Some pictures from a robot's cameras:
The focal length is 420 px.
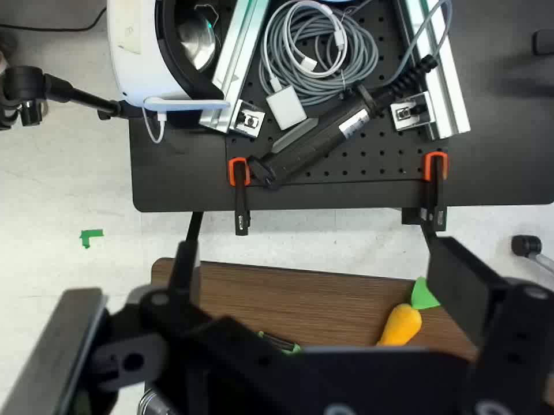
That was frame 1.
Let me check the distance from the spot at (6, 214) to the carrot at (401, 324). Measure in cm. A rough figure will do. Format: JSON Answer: {"result_cm": 131}
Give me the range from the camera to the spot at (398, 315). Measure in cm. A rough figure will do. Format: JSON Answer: {"result_cm": 63}
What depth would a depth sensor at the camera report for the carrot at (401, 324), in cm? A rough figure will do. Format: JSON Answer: {"result_cm": 63}
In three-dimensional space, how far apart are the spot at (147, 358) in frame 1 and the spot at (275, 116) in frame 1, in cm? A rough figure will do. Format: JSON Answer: {"result_cm": 50}
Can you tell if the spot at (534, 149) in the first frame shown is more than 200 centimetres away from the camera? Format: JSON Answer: {"result": false}
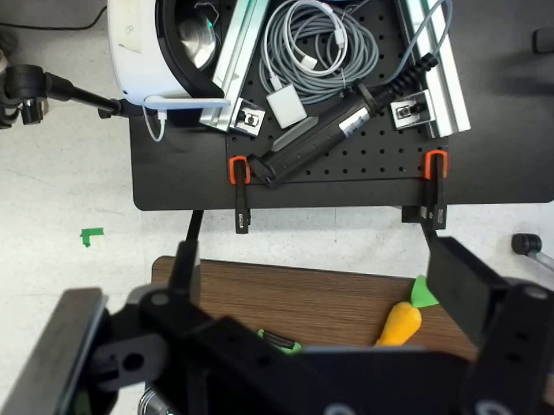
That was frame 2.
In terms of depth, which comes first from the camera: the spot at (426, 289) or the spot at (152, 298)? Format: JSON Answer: {"result": "spot at (152, 298)"}
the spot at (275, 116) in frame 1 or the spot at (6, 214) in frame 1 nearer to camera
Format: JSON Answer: {"result": "spot at (275, 116) in frame 1"}
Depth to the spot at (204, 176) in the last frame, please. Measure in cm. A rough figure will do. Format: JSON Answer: {"result_cm": 62}
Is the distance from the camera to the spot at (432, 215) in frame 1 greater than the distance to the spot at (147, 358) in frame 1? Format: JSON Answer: {"result": true}
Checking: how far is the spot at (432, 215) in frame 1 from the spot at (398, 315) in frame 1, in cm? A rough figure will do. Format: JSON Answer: {"result_cm": 15}
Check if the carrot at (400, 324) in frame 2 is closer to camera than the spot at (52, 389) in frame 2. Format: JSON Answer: {"result": false}
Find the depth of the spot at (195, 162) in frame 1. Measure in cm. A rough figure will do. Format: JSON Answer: {"result_cm": 62}
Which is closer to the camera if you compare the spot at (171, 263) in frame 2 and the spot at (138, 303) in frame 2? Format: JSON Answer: {"result": "spot at (138, 303) in frame 2"}
